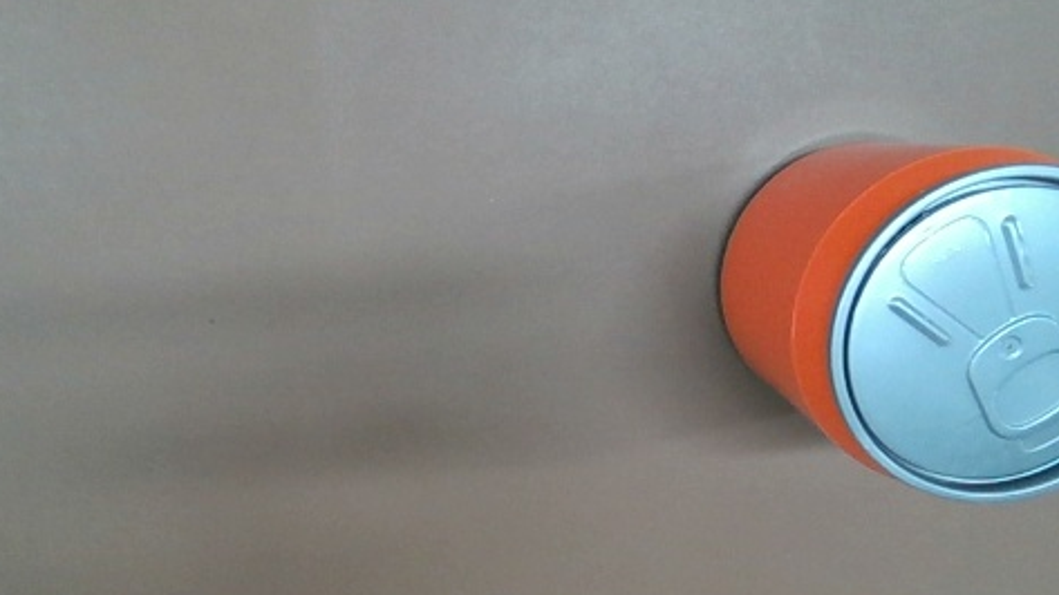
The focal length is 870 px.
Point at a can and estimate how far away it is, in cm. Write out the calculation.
Position in the image: (961, 307)
Endpoints: (945, 494), (958, 145)
Apparent span = sqrt((958 - 945)**2 + (494 - 145)**2) = 349 px
Actual span ~ 17.0 cm
Distance = focal length * actual span / apparent span = 870 * 17.0 / 349 = 42.4 cm
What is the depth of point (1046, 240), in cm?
39.3
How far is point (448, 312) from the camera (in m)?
0.616
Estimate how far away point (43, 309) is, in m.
0.624
